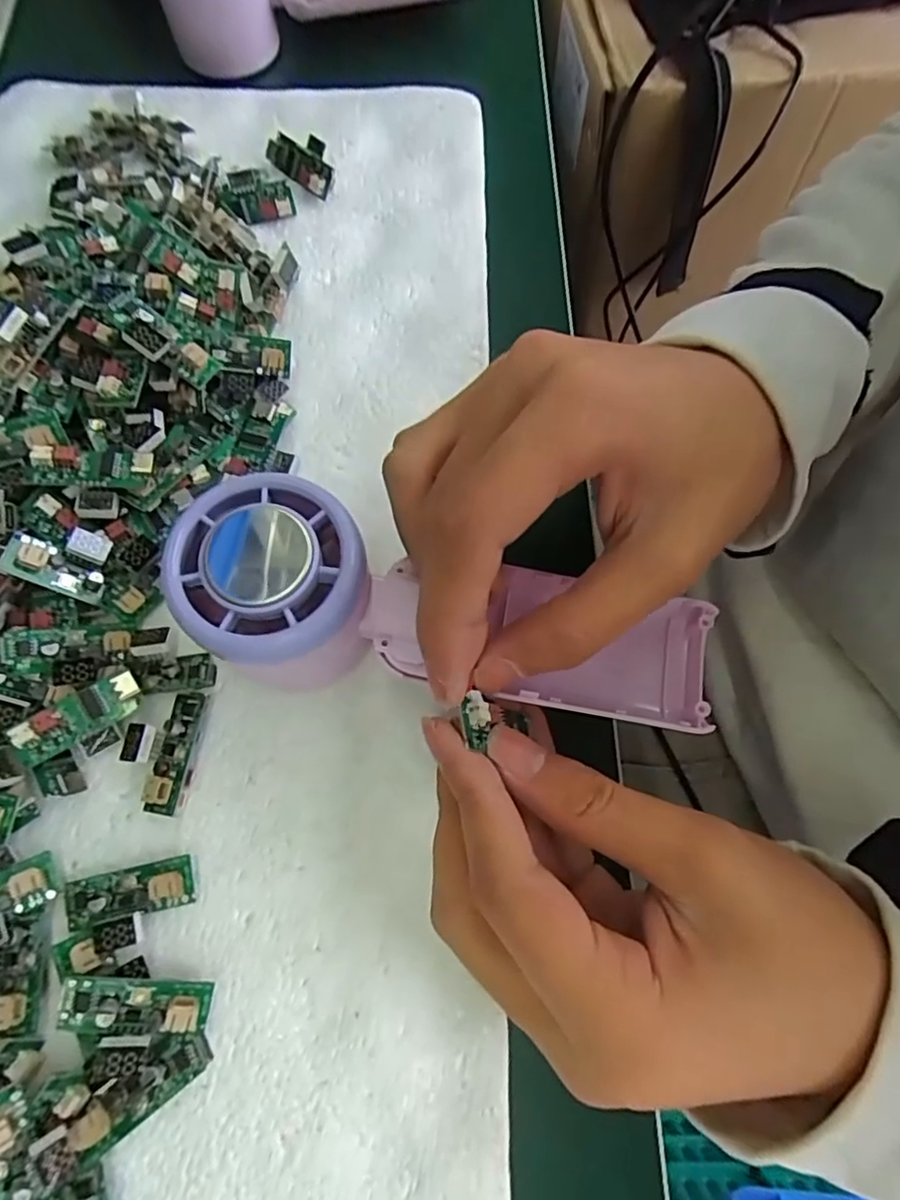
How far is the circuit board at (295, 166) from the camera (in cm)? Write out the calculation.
Edge pixels: (268, 141), (332, 185)
Real span ~ 3.6 cm
Span in pixels = sqrt((332 - 268)**2 + (185 - 141)**2) = 78 px
Focal length ~ 630 px
Depth = focal length * real span / span in pixels = 630 * 3.6 / 78 = 29.1 cm
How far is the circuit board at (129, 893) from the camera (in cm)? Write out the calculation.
Edge pixels: (65, 908), (194, 877)
Real span ~ 4.1 cm
Span in pixels = sqrt((194 - 65)**2 + (908 - 877)**2) = 133 px
Depth = focal length * real span / span in pixels = 630 * 4.1 / 133 = 19.4 cm
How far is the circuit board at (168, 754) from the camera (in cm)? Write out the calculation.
Edge pixels: (181, 693), (158, 815)
Real span ~ 4.0 cm
Span in pixels = sqrt((181 - 158)**2 + (815 - 693)**2) = 124 px
Depth = focal length * real span / span in pixels = 630 * 4.0 / 124 = 20.3 cm
